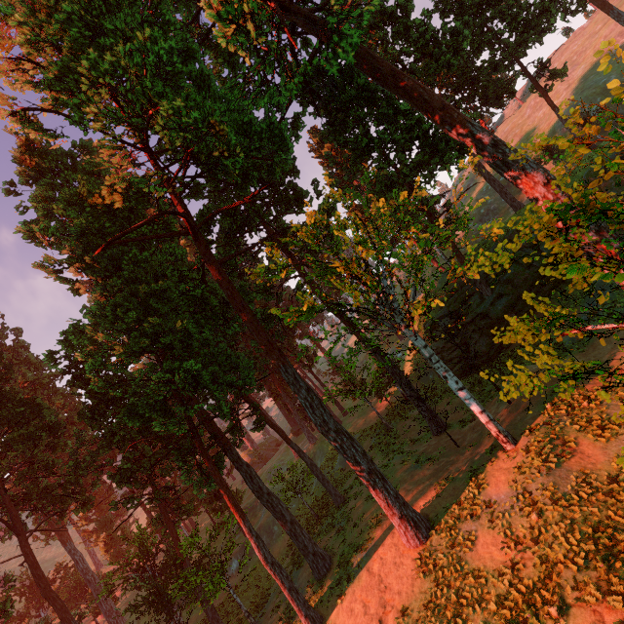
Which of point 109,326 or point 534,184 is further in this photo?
point 109,326

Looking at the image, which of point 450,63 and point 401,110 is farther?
point 450,63

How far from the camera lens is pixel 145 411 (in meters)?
18.8

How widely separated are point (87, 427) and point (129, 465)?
80.9 ft

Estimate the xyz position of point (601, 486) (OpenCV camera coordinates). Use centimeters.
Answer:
(1052, 633, 1135)

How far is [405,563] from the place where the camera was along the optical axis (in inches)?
573

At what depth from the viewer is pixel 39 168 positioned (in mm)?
23000

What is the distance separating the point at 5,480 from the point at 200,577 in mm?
16818

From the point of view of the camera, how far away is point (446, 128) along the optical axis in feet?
53.8

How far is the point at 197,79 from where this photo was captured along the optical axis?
60.3ft

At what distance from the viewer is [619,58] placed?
41094 mm

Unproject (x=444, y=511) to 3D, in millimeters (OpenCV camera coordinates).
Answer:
(6540, 9871, 15445)

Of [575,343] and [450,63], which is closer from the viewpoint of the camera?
[575,343]

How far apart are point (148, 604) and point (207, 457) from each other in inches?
667

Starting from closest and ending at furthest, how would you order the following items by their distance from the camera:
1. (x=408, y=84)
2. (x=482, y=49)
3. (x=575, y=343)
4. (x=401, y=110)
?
(x=408, y=84)
(x=575, y=343)
(x=401, y=110)
(x=482, y=49)

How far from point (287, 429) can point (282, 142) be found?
206ft

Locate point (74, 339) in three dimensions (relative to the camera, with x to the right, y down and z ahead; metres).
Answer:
(-15.71, 1.84, 20.64)

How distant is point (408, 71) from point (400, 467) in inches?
1507

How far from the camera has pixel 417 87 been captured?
1633cm

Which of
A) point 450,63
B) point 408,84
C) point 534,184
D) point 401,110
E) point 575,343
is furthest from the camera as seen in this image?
point 450,63

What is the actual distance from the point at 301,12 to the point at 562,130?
4423cm

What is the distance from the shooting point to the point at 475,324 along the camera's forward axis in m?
27.9

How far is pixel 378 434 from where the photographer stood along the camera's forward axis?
2902cm
